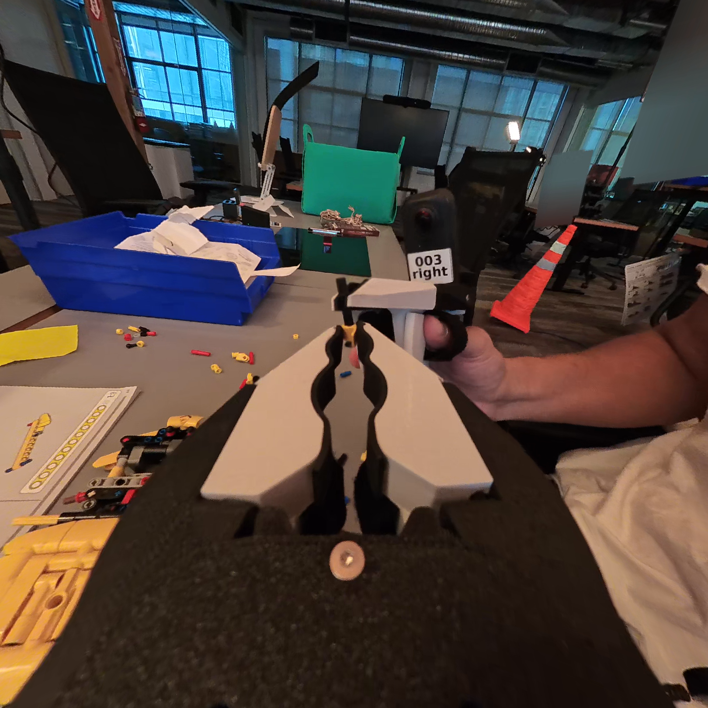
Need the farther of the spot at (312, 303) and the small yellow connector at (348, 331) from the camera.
the spot at (312, 303)

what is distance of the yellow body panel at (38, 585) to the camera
~13 centimetres

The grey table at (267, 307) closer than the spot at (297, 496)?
no

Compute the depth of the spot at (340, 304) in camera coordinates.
~14 centimetres

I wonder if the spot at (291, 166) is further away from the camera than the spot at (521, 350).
yes

